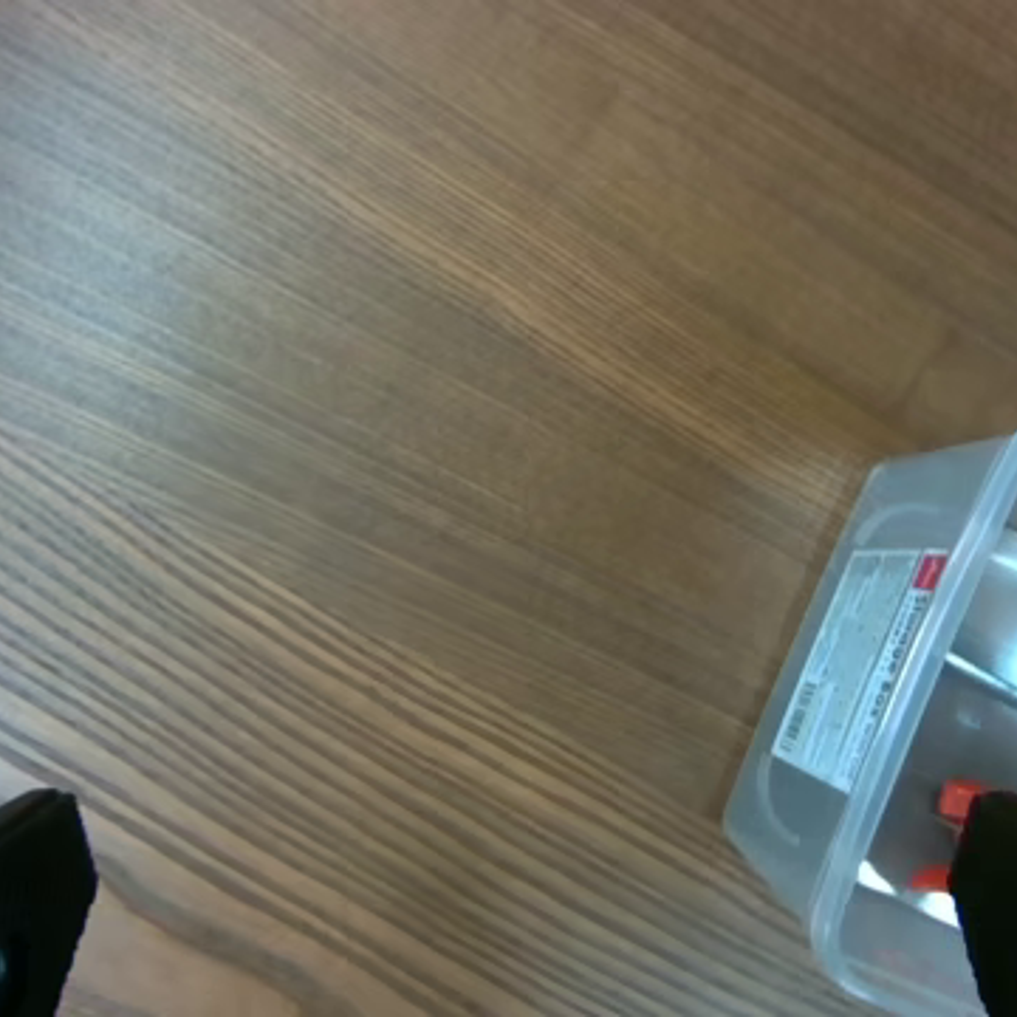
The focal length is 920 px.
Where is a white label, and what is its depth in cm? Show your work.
Location: (871, 625)
Edge pixels: (811, 771), (901, 551)
Size in the image = sqrt((901 - 811)^2 + (771 - 551)^2) = 238 px
Real size ≈ 7.8 cm
Depth = focal length * real size / size in the image = 920 * 7.8 / 238 = 30.2 cm
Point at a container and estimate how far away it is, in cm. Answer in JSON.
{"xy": [882, 724], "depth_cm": 26.3}
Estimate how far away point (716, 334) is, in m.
0.35
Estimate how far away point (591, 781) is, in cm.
34.2
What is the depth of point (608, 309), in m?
0.34
